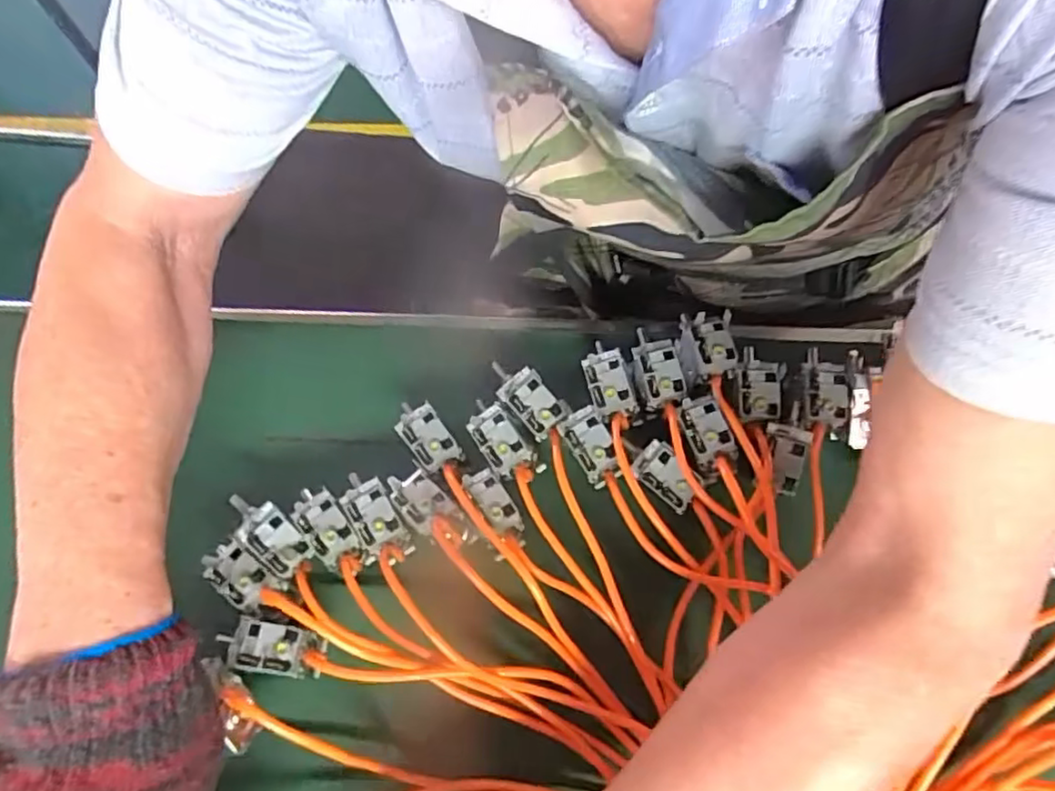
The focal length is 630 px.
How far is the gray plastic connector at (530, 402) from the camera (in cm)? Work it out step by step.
Edges: (492, 362), (553, 428)
Real span ≈ 5.5 cm
Apparent span = sqrt((553 - 492)^2 + (428 - 362)^2) = 90 px
Distance = focal length * real span / apparent span = 630 * 5.5 / 90 = 38.5 cm
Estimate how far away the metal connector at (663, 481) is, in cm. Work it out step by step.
Edges: (640, 451), (691, 502)
Real span ≈ 4.1 cm
Apparent span = sqrt((691 - 640)^2 + (502 - 451)^2) = 72 px
Distance = focal length * real span / apparent span = 630 * 4.1 / 72 = 35.9 cm
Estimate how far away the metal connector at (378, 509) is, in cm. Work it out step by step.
Edges: (351, 473), (388, 544)
Real span ≈ 4.6 cm
Apparent span = sqrt((388 - 351)^2 + (544 - 473)^2) = 80 px
Distance = focal length * real span / apparent span = 630 * 4.6 / 80 = 36.2 cm
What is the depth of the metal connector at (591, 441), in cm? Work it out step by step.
Edges: (566, 417), (604, 484)
Real span ≈ 4.4 cm
Apparent span = sqrt((604 - 566)^2 + (484 - 417)^2) = 77 px
Distance = focal length * real span / apparent span = 630 * 4.4 / 77 = 36.0 cm
